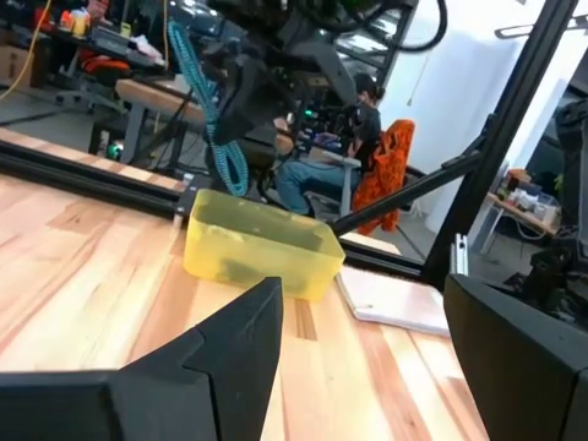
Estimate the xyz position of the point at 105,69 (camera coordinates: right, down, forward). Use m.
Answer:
(-1.563, -1.265, 3.449)

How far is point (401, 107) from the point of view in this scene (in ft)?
13.168

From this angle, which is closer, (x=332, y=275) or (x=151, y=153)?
(x=332, y=275)

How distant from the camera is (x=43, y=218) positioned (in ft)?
1.515

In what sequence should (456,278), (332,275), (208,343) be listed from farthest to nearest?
(332,275)
(456,278)
(208,343)

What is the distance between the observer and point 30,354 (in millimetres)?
284

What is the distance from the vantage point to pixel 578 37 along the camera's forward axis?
347.7cm

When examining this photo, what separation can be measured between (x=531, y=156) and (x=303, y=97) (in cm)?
451.3

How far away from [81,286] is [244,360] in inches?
13.81

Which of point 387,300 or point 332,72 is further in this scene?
point 387,300

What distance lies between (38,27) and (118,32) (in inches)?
22.30

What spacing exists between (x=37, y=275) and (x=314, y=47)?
0.309m

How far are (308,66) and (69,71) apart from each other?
4136mm

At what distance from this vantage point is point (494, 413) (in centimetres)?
7.7

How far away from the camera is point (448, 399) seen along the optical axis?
1.256 ft

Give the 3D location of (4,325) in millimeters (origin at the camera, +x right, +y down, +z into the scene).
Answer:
(-208, 76, 302)

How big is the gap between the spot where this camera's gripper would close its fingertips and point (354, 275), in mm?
473

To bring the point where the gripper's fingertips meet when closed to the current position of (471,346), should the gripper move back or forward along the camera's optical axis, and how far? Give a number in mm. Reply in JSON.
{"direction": "back", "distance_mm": 21}

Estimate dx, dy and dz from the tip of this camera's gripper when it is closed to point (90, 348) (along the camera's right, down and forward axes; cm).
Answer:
(-17.0, 7.5, 19.8)

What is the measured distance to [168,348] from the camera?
0.068m

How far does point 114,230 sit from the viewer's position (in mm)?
488

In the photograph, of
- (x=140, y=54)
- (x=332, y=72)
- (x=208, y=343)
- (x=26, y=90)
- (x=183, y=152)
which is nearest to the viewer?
(x=208, y=343)

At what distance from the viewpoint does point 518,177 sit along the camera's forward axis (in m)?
3.479

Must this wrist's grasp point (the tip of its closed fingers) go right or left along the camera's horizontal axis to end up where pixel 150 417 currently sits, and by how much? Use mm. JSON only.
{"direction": "left", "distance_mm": 35}

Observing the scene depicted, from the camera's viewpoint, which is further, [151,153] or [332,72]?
[151,153]

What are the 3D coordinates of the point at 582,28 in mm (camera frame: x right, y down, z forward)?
(2410, -1606, 3104)

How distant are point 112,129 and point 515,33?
3.565 m
